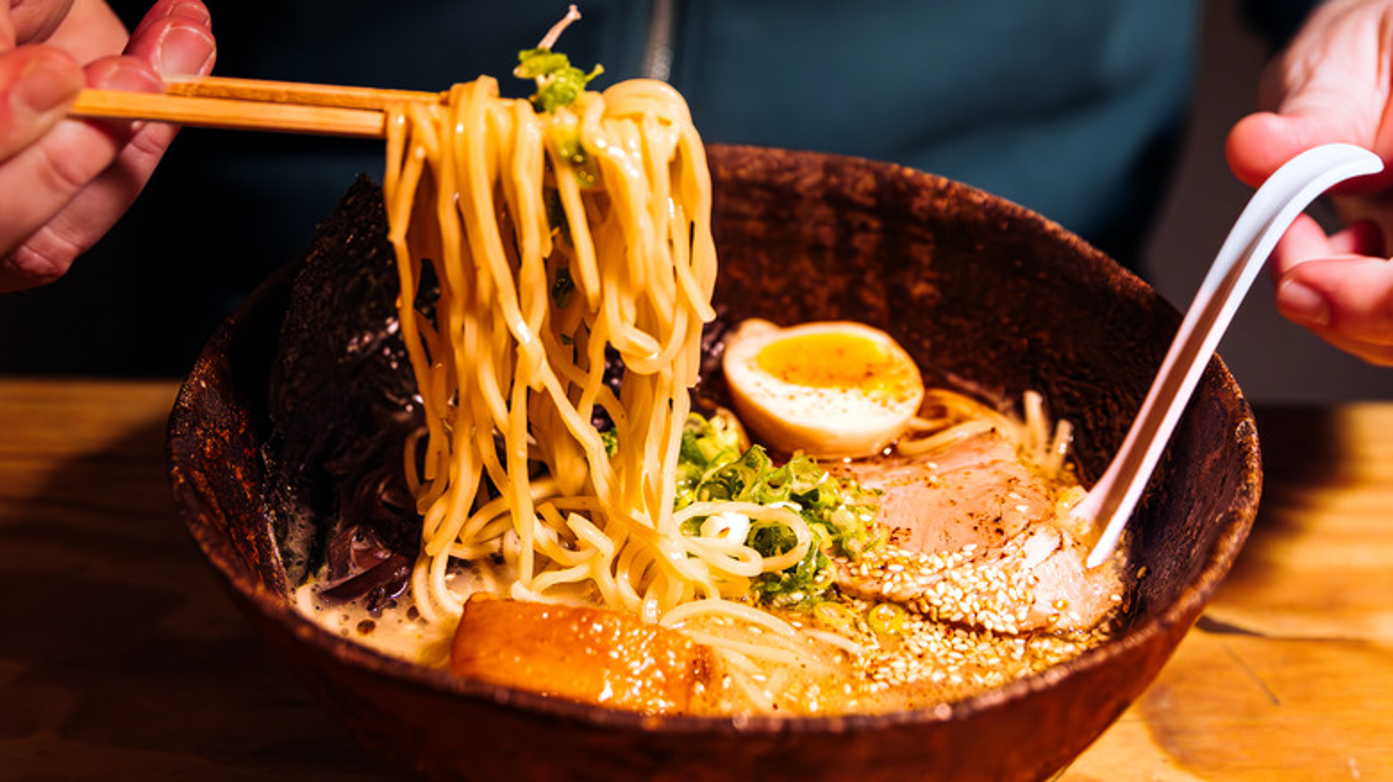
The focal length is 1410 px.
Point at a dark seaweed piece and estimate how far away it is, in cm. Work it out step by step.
Pixel: (343, 391)
Opposite edges: (300, 581), (361, 177)
Size in pixels = sqrt((361 - 300)^2 + (581 - 177)^2) = 409 px
Real size: about 10.1 cm
Depth = focal length * real size / size in pixels = 1410 * 10.1 / 409 = 34.8 cm
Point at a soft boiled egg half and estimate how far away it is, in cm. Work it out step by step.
Pixel: (822, 386)
Opposite edges: (722, 366), (920, 402)
Size in pixels = sqrt((920 - 722)^2 + (402 - 366)^2) = 201 px
Real size: about 5.5 cm
Depth = focal length * real size / size in pixels = 1410 * 5.5 / 201 = 38.6 cm
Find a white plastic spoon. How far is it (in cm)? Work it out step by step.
Pixel: (1209, 327)
Opposite edges: (1088, 563), (1327, 145)
Size in pixels = sqrt((1327 - 1088)^2 + (563 - 145)^2) = 482 px
Real size: about 11.3 cm
Depth = focal length * real size / size in pixels = 1410 * 11.3 / 482 = 33.1 cm
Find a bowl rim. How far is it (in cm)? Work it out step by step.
Pixel: (711, 725)
Opposite edges: (211, 565), (1238, 547)
Size in pixels = sqrt((1238 - 211)^2 + (565 - 547)^2) = 1027 px
Real size: about 17.6 cm
Depth = focal length * real size / size in pixels = 1410 * 17.6 / 1027 = 24.2 cm
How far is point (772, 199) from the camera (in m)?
0.39
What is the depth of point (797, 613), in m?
0.33
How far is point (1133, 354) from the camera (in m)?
0.35
